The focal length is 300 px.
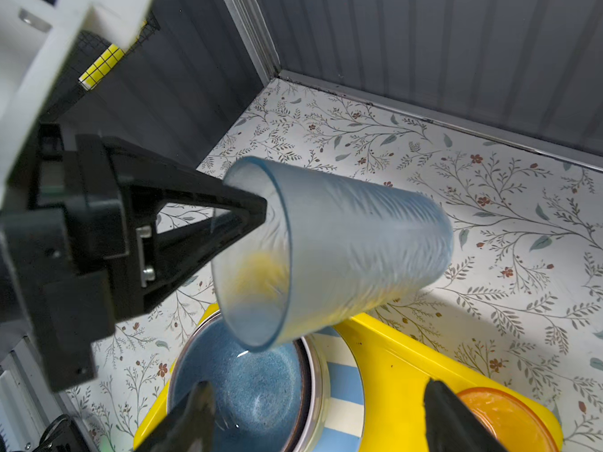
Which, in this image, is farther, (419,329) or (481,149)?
(481,149)

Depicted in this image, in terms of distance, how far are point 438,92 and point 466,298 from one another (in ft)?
1.150

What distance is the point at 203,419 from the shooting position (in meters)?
0.088

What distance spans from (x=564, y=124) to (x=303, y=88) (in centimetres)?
49.1

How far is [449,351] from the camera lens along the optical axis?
1.211ft

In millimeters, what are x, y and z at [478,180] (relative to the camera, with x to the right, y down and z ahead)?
(278, -68, 456)

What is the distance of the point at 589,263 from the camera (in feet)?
1.178

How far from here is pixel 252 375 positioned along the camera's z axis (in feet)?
1.116

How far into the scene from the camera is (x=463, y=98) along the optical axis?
50.9 centimetres

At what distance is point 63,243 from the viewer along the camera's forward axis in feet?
0.306

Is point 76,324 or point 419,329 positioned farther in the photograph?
point 419,329

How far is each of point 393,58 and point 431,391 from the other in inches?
22.75

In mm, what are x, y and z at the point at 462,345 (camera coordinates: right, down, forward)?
(203, 141, 367)

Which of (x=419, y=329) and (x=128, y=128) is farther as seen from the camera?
(x=128, y=128)

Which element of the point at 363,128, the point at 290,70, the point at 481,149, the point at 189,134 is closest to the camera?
the point at 481,149

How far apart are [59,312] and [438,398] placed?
0.386 ft

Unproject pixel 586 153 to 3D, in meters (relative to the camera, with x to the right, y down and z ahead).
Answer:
(0.434, -0.104, 0.431)

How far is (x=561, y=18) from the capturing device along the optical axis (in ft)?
1.125

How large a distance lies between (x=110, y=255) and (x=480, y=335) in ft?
1.332

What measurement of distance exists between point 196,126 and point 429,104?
50.3cm

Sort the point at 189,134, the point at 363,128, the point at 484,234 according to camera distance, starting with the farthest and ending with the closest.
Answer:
the point at 189,134 > the point at 363,128 > the point at 484,234

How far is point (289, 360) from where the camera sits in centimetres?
32.7

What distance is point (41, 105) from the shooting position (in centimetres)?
9.9
